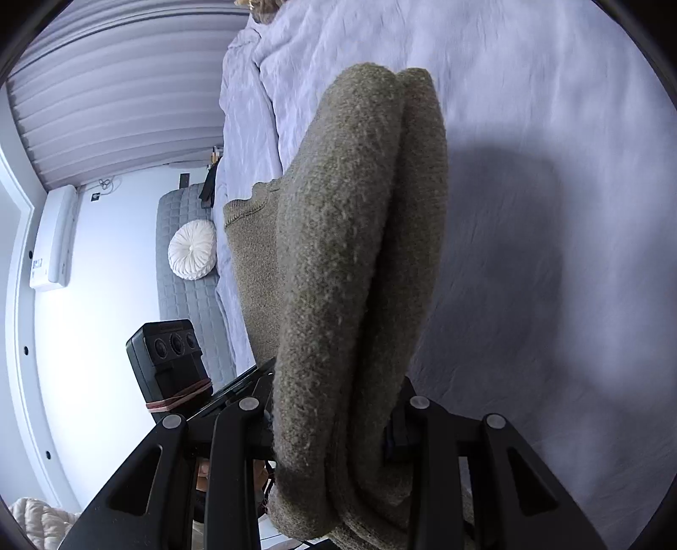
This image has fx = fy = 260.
> Please determine whether point (254, 151) is closer to the camera than point (409, 244). Reply YES or NO.
NO.
> Please determine whether point (293, 436) is closer to the camera than point (183, 158). Reply YES or NO.
YES.
> Please determine whether point (260, 456) is closer to the camera than point (197, 178). Reply YES or NO.
YES.
> From this vantage point, how far off is point (535, 291)? Answer in a sentence.
Looking through the camera, point (535, 291) is about 10.2 cm away.
> Using depth, how far is point (183, 158) from point (254, 151)? Answer in a sentence.
Point (183, 158) and point (254, 151) sit about 184.3 cm from each other.
